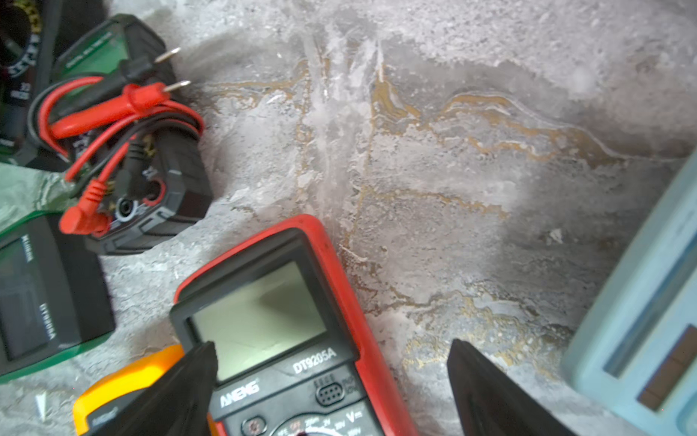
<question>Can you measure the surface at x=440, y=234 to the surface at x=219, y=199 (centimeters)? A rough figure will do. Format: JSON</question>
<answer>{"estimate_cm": 13}</answer>
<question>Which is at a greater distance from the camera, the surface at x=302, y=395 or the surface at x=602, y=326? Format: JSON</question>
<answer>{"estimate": "surface at x=302, y=395"}</answer>
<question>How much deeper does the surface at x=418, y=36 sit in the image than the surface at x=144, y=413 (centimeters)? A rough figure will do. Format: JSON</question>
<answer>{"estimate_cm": 8}</answer>
